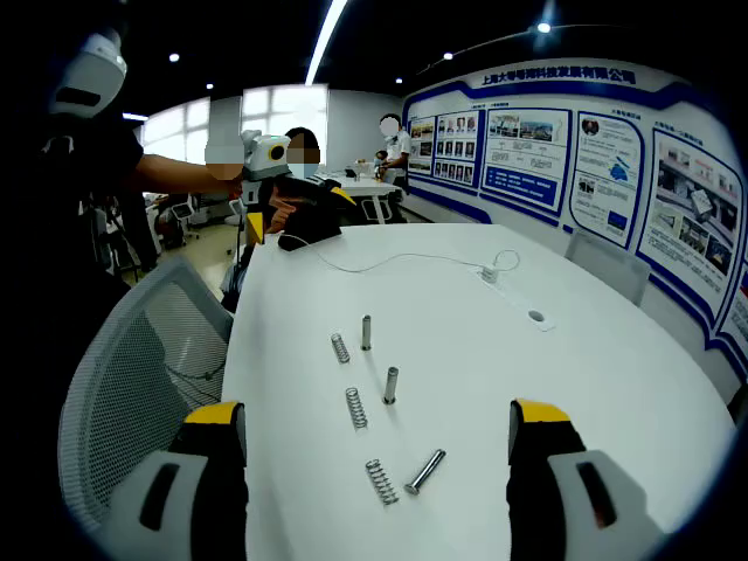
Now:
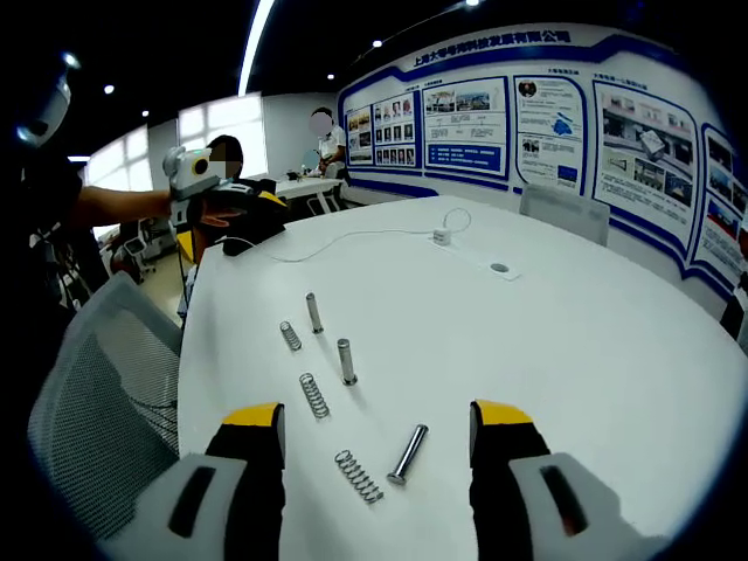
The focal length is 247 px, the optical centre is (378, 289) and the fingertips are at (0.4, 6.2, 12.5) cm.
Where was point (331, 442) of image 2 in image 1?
[365, 450]
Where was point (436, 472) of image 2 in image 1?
[445, 489]
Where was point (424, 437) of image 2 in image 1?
[441, 460]
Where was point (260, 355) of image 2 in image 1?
[308, 361]
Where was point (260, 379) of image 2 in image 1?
[304, 383]
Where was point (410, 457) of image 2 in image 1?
[427, 474]
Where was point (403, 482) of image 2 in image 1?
[417, 492]
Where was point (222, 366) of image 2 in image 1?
[268, 363]
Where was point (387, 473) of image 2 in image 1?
[405, 484]
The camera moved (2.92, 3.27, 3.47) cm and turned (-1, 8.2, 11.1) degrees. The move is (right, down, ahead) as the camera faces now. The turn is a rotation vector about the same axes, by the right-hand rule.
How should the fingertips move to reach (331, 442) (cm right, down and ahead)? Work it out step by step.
Match in image 1: (365, 450)
Lens distortion: too large to triangulate
Depth by eye ~ 19.0 cm
Right of the camera ~ -4.3 cm
Down from the camera ~ 13.9 cm
From the fingertips = (right, down, depth) - fingertips = (-4.3, 13.9, 19.0) - (0.4, 6.2, 12.5) = (-4.7, 7.7, 6.5) cm
If I closed now, would that point be between the fingertips? no
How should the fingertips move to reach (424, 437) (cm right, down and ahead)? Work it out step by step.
Match in image 1: (441, 460)
Lens distortion: too large to triangulate
Depth by eye ~ 19.1 cm
Right of the camera ~ 4.2 cm
Down from the camera ~ 13.3 cm
From the fingertips = (right, down, depth) - fingertips = (4.2, 13.3, 19.1) - (0.4, 6.2, 12.5) = (3.8, 7.1, 6.6) cm
If I closed now, would that point be between the fingertips? no
